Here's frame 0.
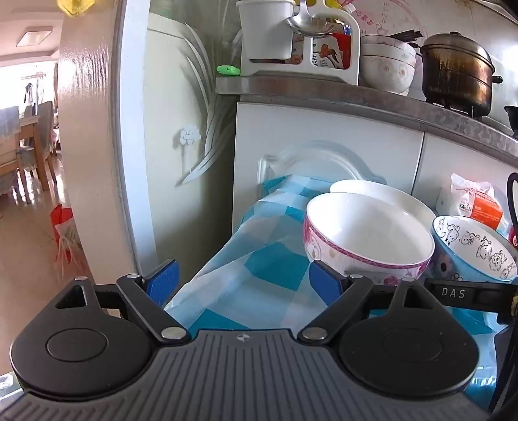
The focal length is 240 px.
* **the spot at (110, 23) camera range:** 27 centimeters
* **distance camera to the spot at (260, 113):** 52 centimeters
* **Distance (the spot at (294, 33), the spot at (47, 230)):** 179 centimeters
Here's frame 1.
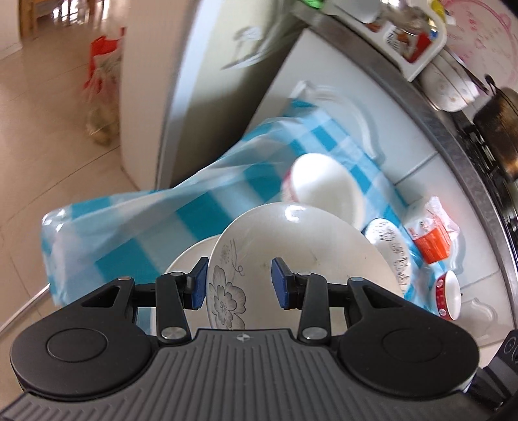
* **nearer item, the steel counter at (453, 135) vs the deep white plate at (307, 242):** the deep white plate
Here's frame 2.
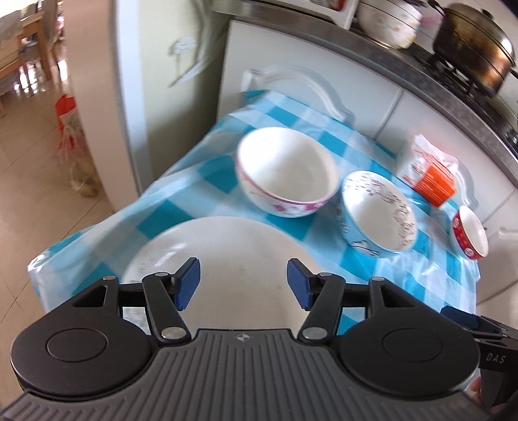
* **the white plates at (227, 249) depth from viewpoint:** 25 centimeters
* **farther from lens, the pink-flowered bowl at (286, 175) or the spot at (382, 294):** the pink-flowered bowl at (286, 175)
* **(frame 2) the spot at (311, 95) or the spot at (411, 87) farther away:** the spot at (311, 95)
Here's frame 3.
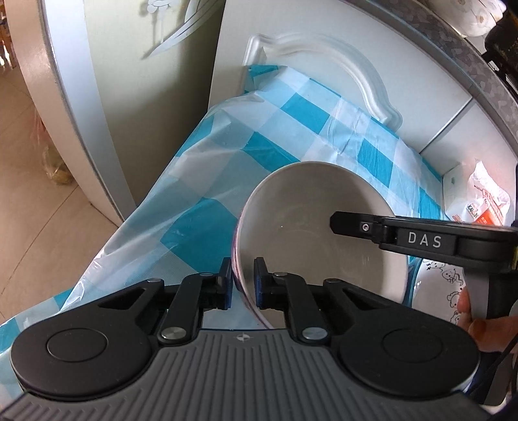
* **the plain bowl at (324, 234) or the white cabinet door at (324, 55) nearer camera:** the plain bowl
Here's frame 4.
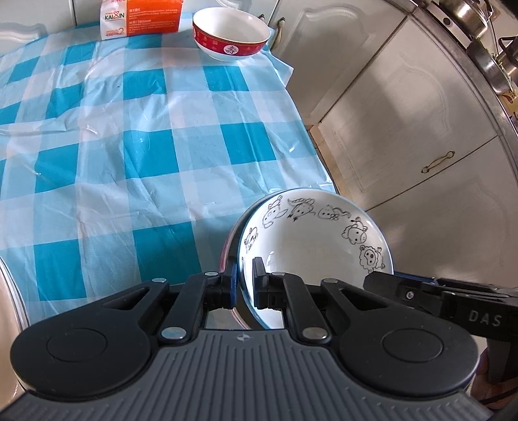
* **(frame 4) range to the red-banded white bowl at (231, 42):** 26 centimeters
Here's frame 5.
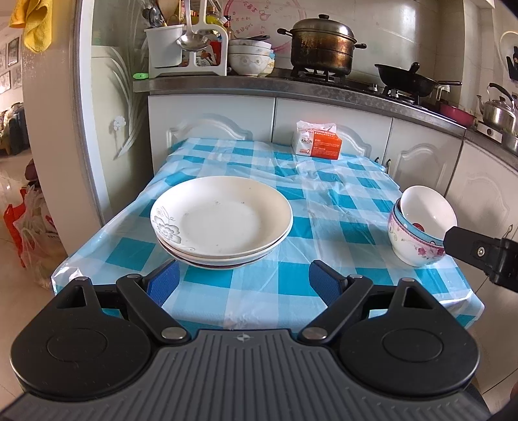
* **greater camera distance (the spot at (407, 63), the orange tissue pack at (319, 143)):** the spot at (407, 63)
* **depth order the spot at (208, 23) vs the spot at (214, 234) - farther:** the spot at (208, 23)
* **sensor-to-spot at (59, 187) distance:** 51 centimeters
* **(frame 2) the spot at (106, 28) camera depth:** 28 centimeters
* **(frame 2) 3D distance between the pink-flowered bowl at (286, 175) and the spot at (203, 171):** 12 centimeters
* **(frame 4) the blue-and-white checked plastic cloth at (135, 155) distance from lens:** 23 centimeters
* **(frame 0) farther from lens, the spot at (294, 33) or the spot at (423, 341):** the spot at (294, 33)
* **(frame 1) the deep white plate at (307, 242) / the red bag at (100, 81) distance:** 112 centimeters
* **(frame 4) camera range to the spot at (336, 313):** 7 centimeters
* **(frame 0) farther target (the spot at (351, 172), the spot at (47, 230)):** the spot at (47, 230)
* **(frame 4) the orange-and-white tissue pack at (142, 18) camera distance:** 26 centimeters
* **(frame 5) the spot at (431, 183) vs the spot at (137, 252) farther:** the spot at (431, 183)
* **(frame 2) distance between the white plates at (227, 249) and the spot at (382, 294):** 18 centimeters
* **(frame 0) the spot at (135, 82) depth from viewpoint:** 33 centimeters
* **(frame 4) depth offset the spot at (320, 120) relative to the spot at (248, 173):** 71 centimeters
